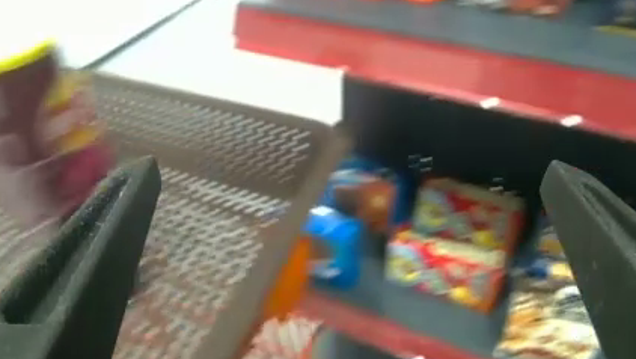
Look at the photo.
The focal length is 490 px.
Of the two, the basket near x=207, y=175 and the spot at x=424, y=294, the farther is the spot at x=424, y=294.
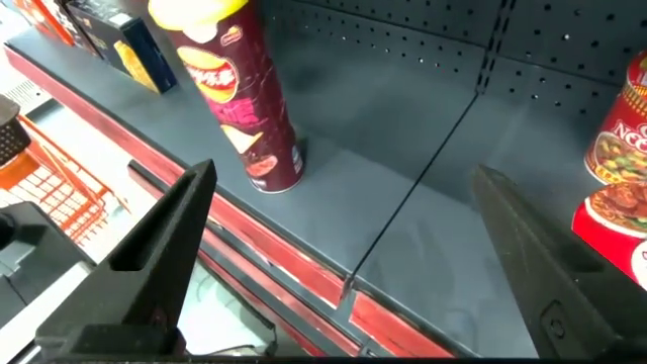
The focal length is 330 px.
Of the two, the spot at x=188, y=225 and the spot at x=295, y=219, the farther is the spot at x=295, y=219.
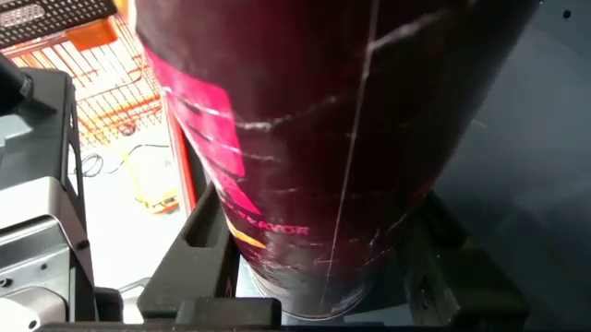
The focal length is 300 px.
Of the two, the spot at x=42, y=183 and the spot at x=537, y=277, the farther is the spot at x=42, y=183.
